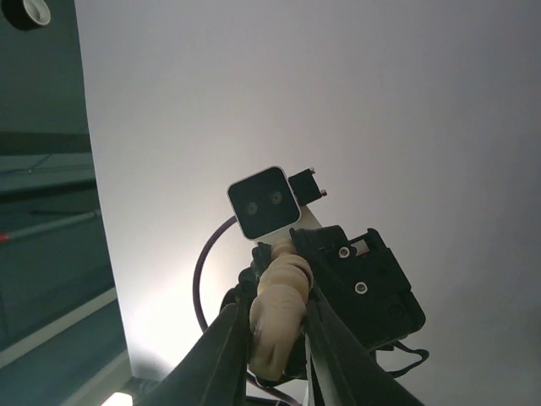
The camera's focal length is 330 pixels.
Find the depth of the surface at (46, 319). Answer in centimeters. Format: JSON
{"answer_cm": 219.0}
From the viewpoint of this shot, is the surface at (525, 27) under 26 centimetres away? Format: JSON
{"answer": false}
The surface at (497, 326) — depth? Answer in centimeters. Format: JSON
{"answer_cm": 59.3}
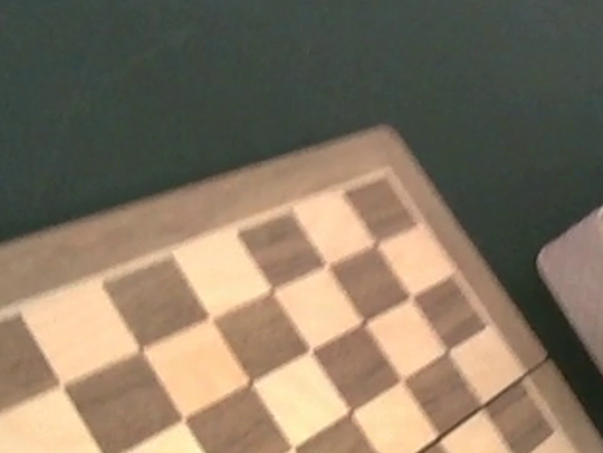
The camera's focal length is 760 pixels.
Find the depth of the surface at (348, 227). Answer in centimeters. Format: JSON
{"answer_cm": 34.6}
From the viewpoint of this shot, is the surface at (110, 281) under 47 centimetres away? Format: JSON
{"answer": true}
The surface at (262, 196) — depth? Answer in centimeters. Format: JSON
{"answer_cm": 33.5}
